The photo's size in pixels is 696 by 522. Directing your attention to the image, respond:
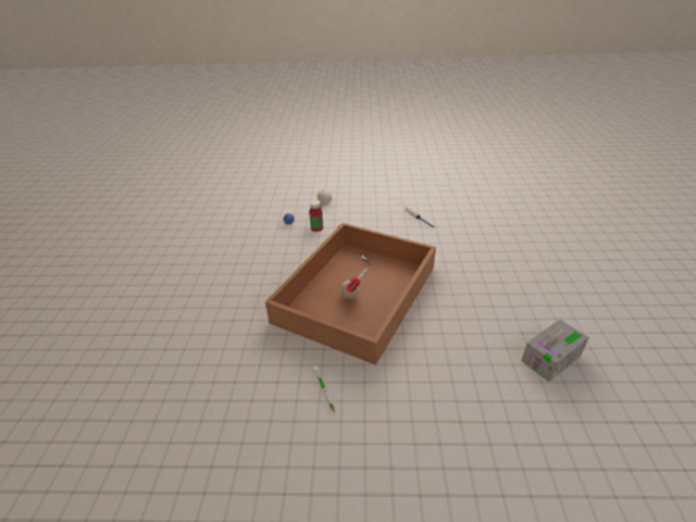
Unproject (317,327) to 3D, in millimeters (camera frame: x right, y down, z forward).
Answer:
(-73, 157, 1028)

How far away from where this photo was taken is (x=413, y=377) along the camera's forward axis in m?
0.970

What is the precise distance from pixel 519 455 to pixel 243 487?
513 mm

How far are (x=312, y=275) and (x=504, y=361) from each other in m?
0.549

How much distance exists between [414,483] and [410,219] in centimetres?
89.5

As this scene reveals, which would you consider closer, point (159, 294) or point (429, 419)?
point (429, 419)

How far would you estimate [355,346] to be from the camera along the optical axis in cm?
99.8

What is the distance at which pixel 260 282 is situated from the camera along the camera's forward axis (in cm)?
124.9

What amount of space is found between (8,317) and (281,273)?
72.6cm

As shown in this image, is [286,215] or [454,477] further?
[286,215]

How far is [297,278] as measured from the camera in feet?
3.824

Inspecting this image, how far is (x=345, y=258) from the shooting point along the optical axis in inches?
52.05

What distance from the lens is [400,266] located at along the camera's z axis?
1280 mm

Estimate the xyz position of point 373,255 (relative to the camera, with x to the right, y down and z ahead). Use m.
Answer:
(0.078, -0.018, 1.331)

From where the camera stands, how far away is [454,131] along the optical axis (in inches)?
83.17

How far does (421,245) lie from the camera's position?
1241mm

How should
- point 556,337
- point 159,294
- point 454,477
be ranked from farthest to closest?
point 159,294, point 556,337, point 454,477

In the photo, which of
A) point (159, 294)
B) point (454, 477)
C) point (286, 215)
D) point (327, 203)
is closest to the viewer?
point (454, 477)

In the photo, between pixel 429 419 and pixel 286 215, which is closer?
pixel 429 419

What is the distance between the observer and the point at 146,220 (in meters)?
1.539

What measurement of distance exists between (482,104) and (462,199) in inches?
42.49

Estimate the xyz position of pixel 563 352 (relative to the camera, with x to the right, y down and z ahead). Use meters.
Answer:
(0.459, 0.195, 0.932)

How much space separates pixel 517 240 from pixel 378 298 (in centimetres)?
51.5
